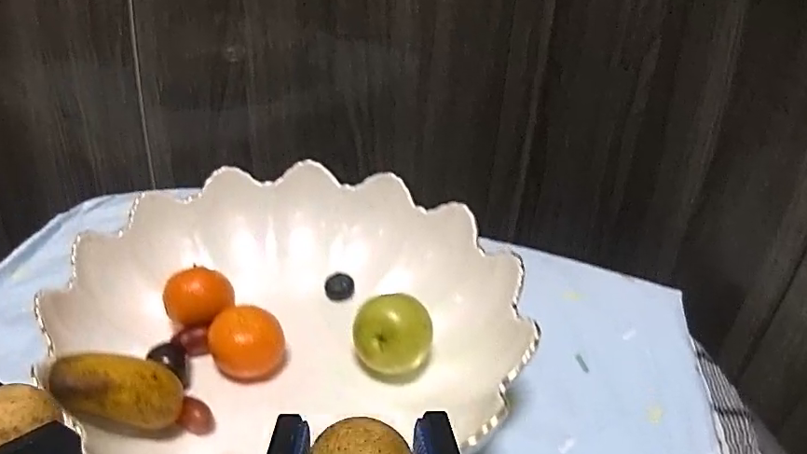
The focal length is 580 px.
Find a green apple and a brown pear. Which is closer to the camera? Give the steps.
Green apple: pixel (391, 335), depth ≈ 32.4 cm
Brown pear: pixel (115, 391), depth ≈ 26.3 cm
Depths: 26.3 < 32.4
Closer: brown pear
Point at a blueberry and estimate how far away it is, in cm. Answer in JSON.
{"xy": [340, 286], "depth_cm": 39.6}
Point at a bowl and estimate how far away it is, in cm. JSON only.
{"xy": [466, 240], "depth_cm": 37.3}
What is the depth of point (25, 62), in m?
0.460
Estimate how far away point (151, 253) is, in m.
0.386
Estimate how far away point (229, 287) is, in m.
0.358
